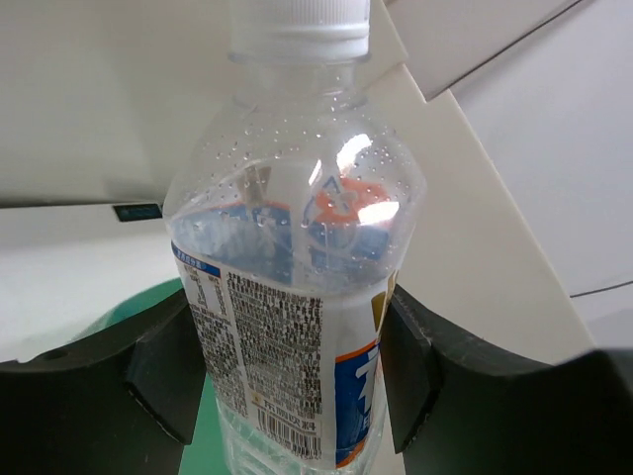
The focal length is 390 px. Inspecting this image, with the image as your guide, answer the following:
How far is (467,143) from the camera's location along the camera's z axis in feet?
2.018

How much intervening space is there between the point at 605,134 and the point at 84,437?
1058 mm

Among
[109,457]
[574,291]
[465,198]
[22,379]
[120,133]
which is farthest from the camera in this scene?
[574,291]

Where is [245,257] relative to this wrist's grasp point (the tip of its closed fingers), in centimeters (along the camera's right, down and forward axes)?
(-0.9, -1.3, -5.9)

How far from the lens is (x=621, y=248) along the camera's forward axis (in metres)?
0.857

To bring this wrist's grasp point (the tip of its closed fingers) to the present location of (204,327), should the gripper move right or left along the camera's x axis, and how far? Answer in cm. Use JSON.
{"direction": "left", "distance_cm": 2.3}

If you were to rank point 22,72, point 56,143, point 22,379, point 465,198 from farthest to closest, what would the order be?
point 465,198, point 56,143, point 22,72, point 22,379

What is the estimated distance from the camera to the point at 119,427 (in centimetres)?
7.5

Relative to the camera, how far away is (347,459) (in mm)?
114

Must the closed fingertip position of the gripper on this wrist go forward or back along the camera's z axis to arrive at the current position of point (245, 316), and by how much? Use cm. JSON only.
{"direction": "back", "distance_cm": 5.5}

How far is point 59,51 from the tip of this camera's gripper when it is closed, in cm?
33.1

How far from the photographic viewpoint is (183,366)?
0.366ft

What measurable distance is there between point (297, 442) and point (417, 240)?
22.91 inches

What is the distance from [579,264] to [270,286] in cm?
103.5

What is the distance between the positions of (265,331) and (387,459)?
76.1cm

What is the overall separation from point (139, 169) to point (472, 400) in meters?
0.635

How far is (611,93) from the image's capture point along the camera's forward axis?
816 mm

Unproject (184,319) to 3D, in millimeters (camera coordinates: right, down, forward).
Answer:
(-36, 23, 112)

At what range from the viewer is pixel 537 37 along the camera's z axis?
2.790 ft

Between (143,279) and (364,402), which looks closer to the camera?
(364,402)

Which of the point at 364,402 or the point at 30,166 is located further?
the point at 30,166

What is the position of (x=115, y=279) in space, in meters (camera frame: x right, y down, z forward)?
(-0.306, 0.060, 0.609)

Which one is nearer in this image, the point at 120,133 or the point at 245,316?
the point at 245,316

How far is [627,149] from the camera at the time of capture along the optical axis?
0.819 meters

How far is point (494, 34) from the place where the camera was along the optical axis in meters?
0.830

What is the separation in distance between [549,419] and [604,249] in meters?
1.046

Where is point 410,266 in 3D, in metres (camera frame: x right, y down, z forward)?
(0.175, 0.044, 0.668)
